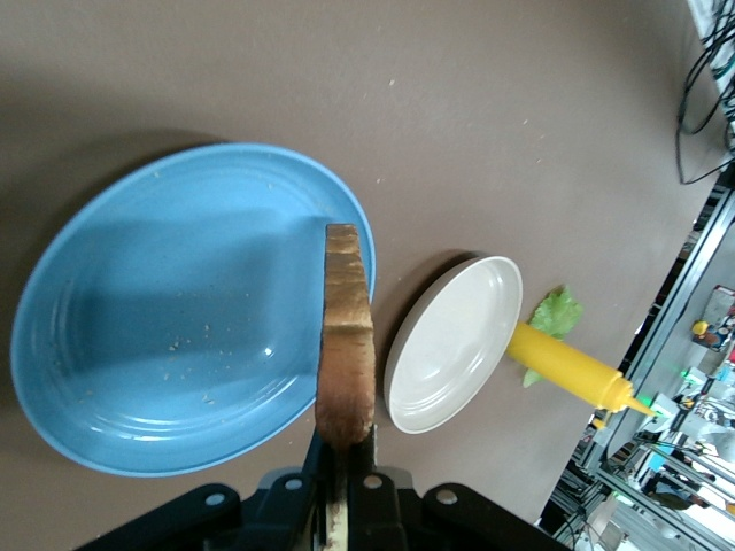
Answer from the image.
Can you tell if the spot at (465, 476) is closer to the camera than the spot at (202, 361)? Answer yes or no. no
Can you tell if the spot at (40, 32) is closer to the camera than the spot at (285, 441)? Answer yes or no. yes
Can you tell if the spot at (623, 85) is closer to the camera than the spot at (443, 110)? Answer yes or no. no
